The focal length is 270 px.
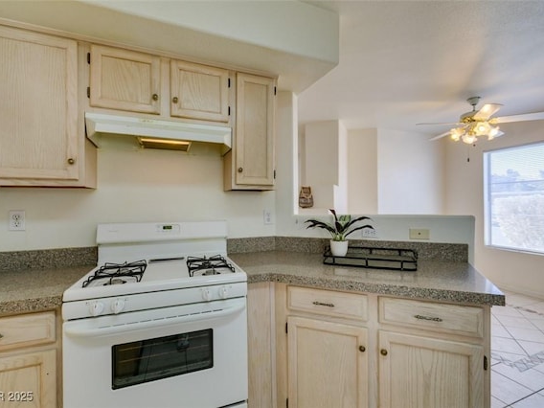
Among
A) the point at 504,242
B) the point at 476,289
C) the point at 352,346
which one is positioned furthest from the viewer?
the point at 504,242

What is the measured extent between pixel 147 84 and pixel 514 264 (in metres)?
5.28

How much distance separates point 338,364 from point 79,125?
1923mm

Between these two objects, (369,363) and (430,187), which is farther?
(430,187)

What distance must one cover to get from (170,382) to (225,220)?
1.10 m

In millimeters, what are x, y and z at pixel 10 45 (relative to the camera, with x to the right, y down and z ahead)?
(-1332, -809, 1474)

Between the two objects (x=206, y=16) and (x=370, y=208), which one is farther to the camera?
(x=370, y=208)

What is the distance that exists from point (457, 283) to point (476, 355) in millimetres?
311

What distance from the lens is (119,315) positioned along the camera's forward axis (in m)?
1.24

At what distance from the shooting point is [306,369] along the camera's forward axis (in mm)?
1537

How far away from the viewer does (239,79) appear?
6.17 ft

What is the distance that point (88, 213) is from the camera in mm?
1842

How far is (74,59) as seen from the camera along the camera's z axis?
1.56m

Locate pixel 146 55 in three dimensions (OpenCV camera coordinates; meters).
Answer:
(-0.75, -0.89, 1.68)

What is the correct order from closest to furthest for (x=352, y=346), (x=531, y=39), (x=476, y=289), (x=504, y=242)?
(x=476, y=289) → (x=352, y=346) → (x=531, y=39) → (x=504, y=242)

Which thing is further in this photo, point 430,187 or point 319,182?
point 430,187

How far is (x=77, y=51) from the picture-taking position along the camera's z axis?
5.16ft

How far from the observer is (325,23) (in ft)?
5.75

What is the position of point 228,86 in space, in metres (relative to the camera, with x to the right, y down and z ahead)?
(-0.29, -0.79, 1.86)

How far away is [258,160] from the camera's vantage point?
194 centimetres

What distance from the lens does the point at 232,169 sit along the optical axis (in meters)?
1.89

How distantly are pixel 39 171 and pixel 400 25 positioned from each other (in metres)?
2.41

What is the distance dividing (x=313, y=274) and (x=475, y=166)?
15.5 ft
